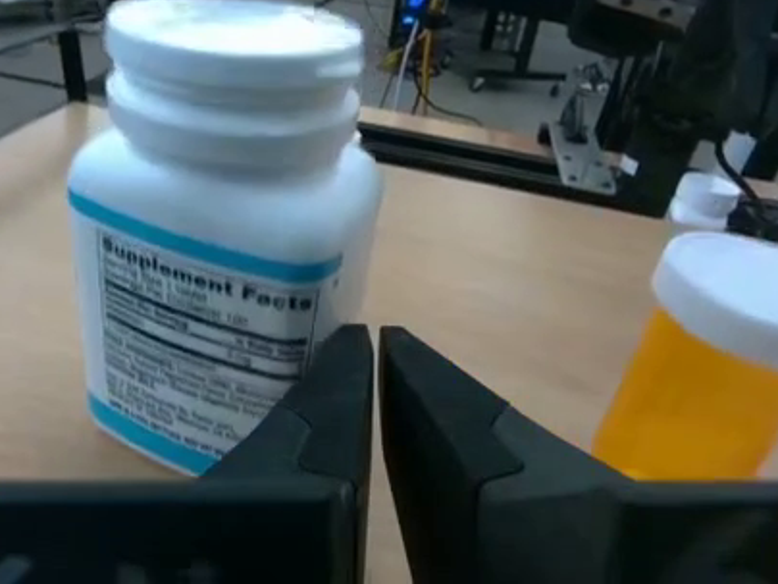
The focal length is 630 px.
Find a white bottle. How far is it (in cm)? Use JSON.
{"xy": [222, 257], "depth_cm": 9.0}
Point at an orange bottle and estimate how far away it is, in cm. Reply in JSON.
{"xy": [717, 371], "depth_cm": 8.6}
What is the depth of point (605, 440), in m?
0.11
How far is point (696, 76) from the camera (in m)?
0.32
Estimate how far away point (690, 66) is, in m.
0.32
